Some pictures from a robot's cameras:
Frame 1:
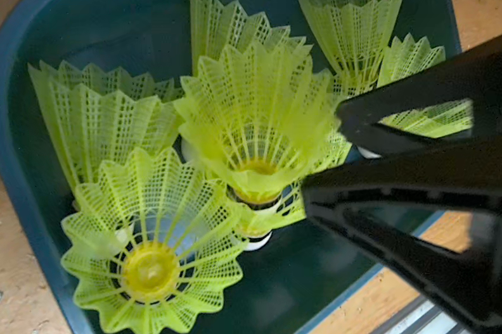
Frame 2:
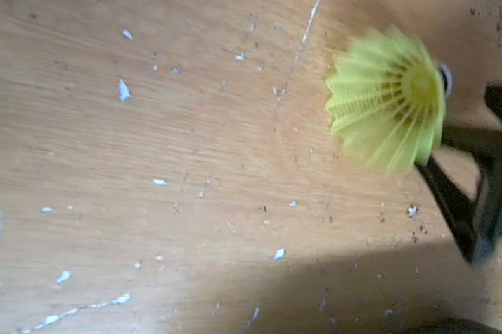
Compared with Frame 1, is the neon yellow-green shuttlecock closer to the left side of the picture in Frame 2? no
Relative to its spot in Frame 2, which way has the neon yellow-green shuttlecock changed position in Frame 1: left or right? left
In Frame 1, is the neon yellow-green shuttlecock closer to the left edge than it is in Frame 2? yes
